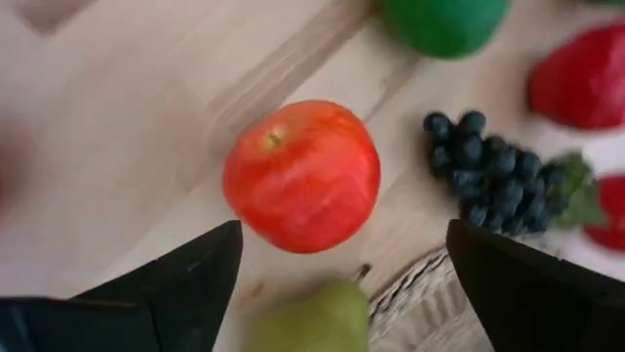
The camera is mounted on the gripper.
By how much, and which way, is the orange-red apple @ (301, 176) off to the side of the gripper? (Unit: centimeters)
1.6 cm left
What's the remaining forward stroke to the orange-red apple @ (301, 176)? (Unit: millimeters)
21 mm
